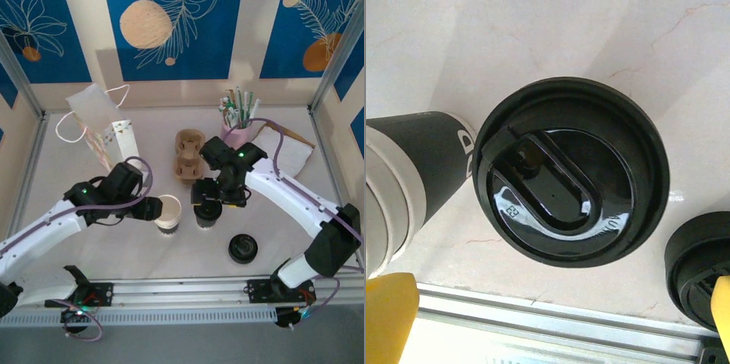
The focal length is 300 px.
how far r the fingers from the takeout coffee at (569, 190)
Reply in plain English. Roughly 3.9 cm.
